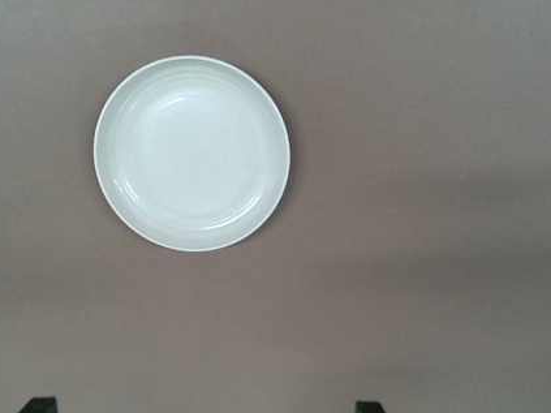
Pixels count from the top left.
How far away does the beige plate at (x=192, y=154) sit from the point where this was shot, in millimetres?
roughly 526 millimetres
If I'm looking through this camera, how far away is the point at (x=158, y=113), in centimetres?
roughly 51.4 centimetres
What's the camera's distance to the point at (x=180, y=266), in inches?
roughly 22.1 inches
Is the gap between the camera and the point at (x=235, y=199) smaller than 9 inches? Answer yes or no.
no
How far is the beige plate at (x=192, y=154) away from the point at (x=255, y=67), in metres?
roughly 0.109 metres
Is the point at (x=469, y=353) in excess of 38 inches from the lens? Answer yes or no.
no
